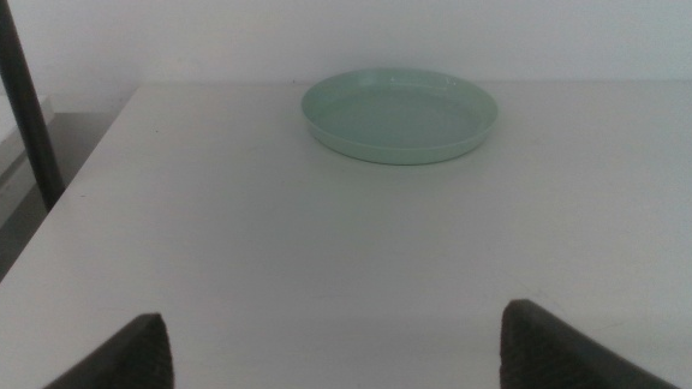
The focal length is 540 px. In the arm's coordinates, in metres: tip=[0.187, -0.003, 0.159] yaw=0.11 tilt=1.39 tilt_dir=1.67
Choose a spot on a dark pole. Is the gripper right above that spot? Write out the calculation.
Dark pole: at (21, 99)
Where the gripper would land: below the image
Error right in the image ≈ -0.218 m
Error up in the image ≈ 0.297 m
Image right, in the arm's axes = (cos(yaw), sin(yaw)) = (cos(0.11), sin(0.11)) = (0.994, 0.110)
Image up, in the arm's axes = (-sin(yaw), cos(yaw)) = (-0.110, 0.994)
Move = error right * image right + error up * image up = -0.218 * (0.994, 0.110) + 0.297 * (-0.110, 0.994) = (-0.249, 0.271) m
Target = tip + move = (0.187, -0.003) + (-0.249, 0.271) = (-0.062, 0.268) m
Length of the move = sqrt((-0.249)^2 + 0.271^2) = 0.368 m
Lined up (within 0.02 m)? 0.368 >= 0.02, so no
